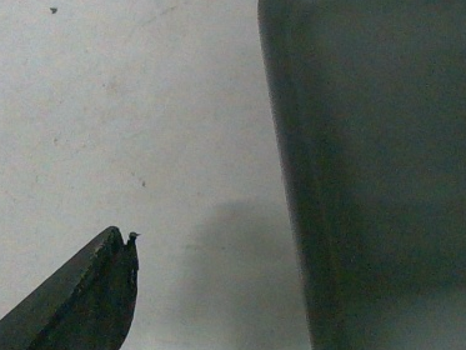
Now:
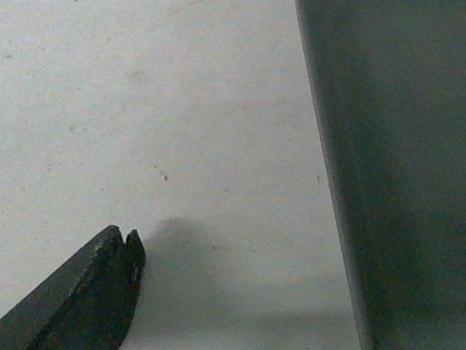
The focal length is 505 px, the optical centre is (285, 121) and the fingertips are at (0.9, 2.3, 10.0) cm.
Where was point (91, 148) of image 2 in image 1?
[75, 158]
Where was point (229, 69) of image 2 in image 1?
[200, 77]
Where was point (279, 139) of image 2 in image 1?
[248, 144]
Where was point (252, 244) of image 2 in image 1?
[225, 242]
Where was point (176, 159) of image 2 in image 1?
[153, 166]
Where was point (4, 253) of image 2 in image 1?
[0, 259]
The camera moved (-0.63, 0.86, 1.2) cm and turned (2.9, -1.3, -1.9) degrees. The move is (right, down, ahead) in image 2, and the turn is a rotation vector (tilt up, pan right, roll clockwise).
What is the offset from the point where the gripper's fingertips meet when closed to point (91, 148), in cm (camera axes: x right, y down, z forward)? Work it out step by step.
In image 1: (75, 158)
Lens distortion: small
Corrected for the turn = (75, 158) rotated by (-2.9, 1.3, 1.9) degrees = (86, 177)
Disparity in y = 177 − 148 = 29 px
Pixels from centre = 177 − 121 = 56 px
Depth = (focal length × move down − pixels from centre × move ahead) / disparity = (505 × 0.86 − 56 × 1.2) / 29 = (434.3 − 67.2) / 29 = 367.1 / 29 = 12.7 cm
Right of the camera = (x − centre x) × depth / focal length = (91 − 285) × 12.7 / 505 = -4.9 cm
Down from the camera = (y − centre y) × depth / focal length = (148 − 121) × 12.7 / 505 = 0.7 cm
Offset = (right, down, depth) − fingertips = (-4.9, 0.7, 12.7) − (0.9, 2.3, 10.0) = (-5.8, -1.6, 2.7) cm
Between the fingers? no
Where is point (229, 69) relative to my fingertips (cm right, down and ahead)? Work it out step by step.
In image 1: (200, 77)
Lens distortion: small
Corrected for the turn = (200, 77) rotated by (-2.9, 1.3, 1.9) degrees = (213, 100)
Disparity in y = 100 − 69 = 31 px
Pixels from centre = 100 − 121 = -21 px
Depth = (focal length × move down − pixels from centre × move ahead) / disparity = (505 × 0.86 − (-21) × 1.2) / 31 = (434.3 − (-25.2)) / 31 = 459.5 / 31 = 14.8 cm
Right of the camera = (x − centre x) × depth / focal length = (229 − 285) × 14.8 / 505 = -1.6 cm
Down from the camera = (y − centre y) × depth / focal length = (69 − 121) × 14.8 / 505 = -1.5 cm
Offset = (right, down, depth) − fingertips = (-1.6, -1.5, 14.8) − (0.9, 2.3, 10.0) = (-2.5, -3.8, 4.8) cm
Between the fingers? no
